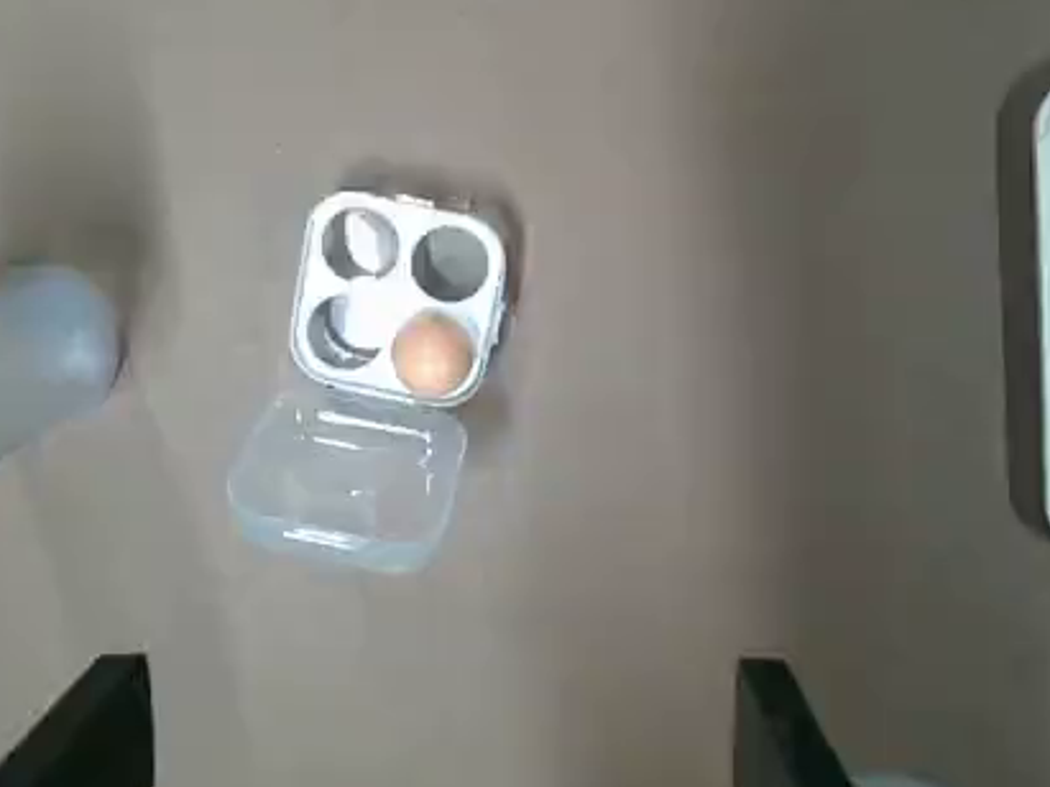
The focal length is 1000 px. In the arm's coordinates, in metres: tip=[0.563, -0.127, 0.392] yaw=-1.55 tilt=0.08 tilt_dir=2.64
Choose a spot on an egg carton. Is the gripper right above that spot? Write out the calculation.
Egg carton: pixel (381, 259)
Going straight down, the gripper lands at: (526, 305)
Gap right in the picture ≈ -0.076 m
Gap up in the picture ≈ 0.028 m
Picture right, in the arm's axes = (cos(yaw), sin(yaw)) = (cos(-1.55), sin(-1.55)) = (0.021, -1.000)
Picture up, in the arm's axes = (-sin(yaw), cos(yaw)) = (1.000, 0.021)
Move = gap right · picture right + gap up · picture up = -0.076 · (0.021, -1.000) + 0.028 · (1.000, 0.021) = (0.026, 0.077) m
New position = tip + move = (0.563, -0.127) + (0.026, 0.077) = (0.589, -0.050) m
Length of the move = √(0.026² + 0.077²) = 0.081 m
Lined up (within 0.02 m)? 0.081 ≥ 0.02, so no
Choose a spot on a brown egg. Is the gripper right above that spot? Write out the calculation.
Brown egg: pixel (433, 351)
Going straight down, the gripper lands at: (526, 305)
Gap right in the picture ≈ -0.046 m
Gap up in the picture ≈ -0.016 m
Picture right, in the arm's axes = (cos(yaw), sin(yaw)) = (cos(-1.55), sin(-1.55)) = (0.021, -1.000)
Picture up, in the arm's axes = (-sin(yaw), cos(yaw)) = (1.000, 0.021)
Move = gap right · picture right + gap up · picture up = -0.046 · (0.021, -1.000) + (-0.016) · (1.000, 0.021) = (-0.017, 0.046) m
New position = tip + move = (0.563, -0.127) + (-0.017, 0.046) = (0.546, -0.081) m
Length of the move = √((-0.017)² + 0.046²) = 0.049 m
Lined up (within 0.02 m)? 0.049 ≥ 0.02, so no
